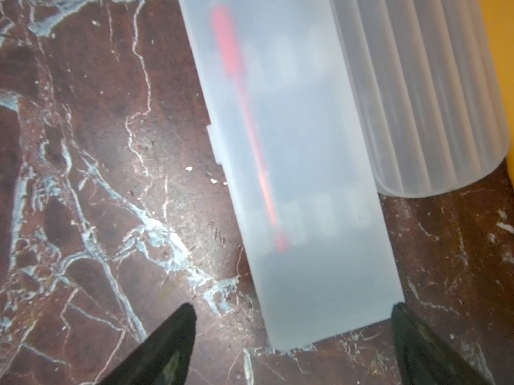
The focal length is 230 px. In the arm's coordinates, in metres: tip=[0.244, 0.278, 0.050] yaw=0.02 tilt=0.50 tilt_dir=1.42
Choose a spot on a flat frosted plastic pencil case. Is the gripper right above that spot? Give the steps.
Flat frosted plastic pencil case: pixel (299, 160)
Spot straight below the gripper: (290, 298)
Gap right in the image ≈ 0.004 m
Gap up in the image ≈ 0.062 m
Image right, in the arm's axes = (cos(yaw), sin(yaw)) = (cos(0.02), sin(0.02)) = (1.000, 0.020)
Image up, in the arm's axes = (-sin(yaw), cos(yaw)) = (-0.020, 1.000)
Move = gap right × image right + gap up × image up = 0.004 × (1.000, 0.020) + 0.062 × (-0.020, 1.000) = (0.003, 0.062) m
Target = tip + move = (0.244, 0.278) + (0.003, 0.062) = (0.247, 0.340) m
Distance to move = √(0.003² + 0.062²) = 0.062 m
Lined up (within 0.02 m)? 0.062 ≥ 0.02, so no
